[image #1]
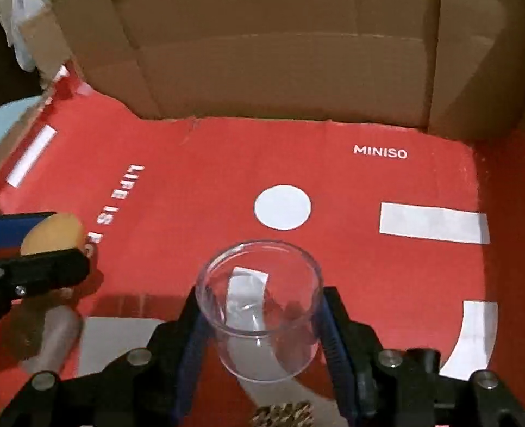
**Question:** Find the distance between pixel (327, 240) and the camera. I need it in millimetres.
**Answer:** Somewhere near 172 mm.

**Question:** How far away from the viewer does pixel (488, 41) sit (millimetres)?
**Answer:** Approximately 135 mm.

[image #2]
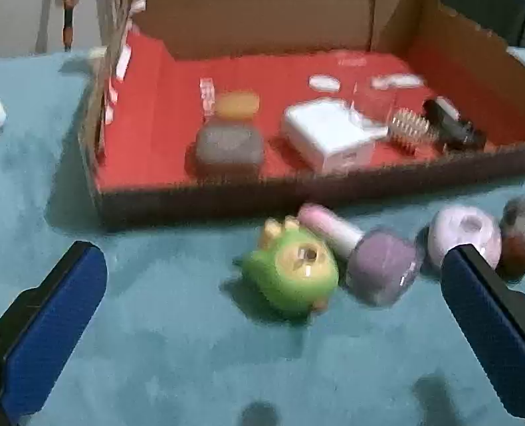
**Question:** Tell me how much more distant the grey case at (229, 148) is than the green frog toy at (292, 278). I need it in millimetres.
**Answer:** My estimate is 86 mm.

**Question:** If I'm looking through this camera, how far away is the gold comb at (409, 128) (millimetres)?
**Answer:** 299 mm.

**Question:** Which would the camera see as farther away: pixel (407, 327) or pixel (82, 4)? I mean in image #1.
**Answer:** Pixel (82, 4) lies farther out.

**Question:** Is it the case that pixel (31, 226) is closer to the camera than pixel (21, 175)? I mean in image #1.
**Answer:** Yes.

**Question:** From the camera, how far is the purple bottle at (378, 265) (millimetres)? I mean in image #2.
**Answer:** The depth is 208 mm.

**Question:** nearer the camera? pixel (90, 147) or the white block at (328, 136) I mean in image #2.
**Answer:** I'd say pixel (90, 147).

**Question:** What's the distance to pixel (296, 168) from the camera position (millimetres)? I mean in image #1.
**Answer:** Maybe 205 mm.

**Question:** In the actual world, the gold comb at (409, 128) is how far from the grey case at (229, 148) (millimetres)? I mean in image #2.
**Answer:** My estimate is 141 mm.

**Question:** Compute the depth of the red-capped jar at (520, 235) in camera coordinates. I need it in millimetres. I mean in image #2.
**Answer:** Maybe 217 mm.

